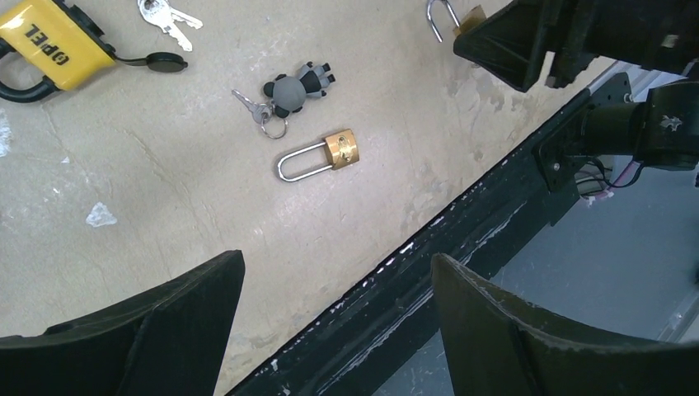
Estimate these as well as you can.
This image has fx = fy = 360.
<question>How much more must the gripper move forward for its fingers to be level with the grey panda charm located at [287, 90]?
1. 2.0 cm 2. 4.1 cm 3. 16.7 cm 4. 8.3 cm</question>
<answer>3</answer>
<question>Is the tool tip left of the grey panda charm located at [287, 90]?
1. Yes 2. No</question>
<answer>2</answer>
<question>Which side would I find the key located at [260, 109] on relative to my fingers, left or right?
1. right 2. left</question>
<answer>2</answer>
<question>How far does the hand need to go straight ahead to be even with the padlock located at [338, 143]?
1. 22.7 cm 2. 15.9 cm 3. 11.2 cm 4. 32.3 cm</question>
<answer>2</answer>
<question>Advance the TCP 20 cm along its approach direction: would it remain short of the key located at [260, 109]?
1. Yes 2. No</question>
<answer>2</answer>
